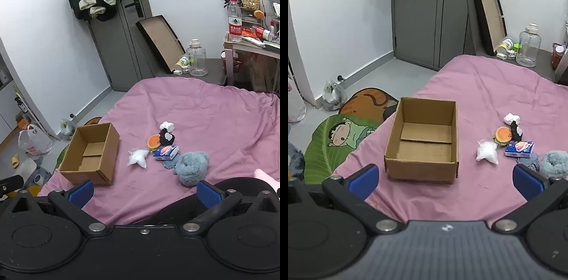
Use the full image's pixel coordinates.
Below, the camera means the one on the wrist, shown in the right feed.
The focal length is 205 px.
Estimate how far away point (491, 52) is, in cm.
104.7
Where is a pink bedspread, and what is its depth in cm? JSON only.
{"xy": [518, 98], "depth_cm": 71.3}
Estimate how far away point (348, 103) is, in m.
1.33
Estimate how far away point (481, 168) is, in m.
0.50
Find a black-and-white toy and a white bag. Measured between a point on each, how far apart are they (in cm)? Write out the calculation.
Black-and-white toy: at (516, 130), depth ≈ 55.3 cm
White bag: at (486, 151), depth ≈ 50.1 cm
Gap across the image ≈ 10.8 cm
Depth gap = 55.3 - 50.1 = 5.2 cm
Total distance = sqrt(gap across the image^2 + depth gap^2) = sqrt(10.8^2 + 5.2^2) = 12.0 cm
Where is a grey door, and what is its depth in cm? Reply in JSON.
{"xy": [433, 2], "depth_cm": 138.0}
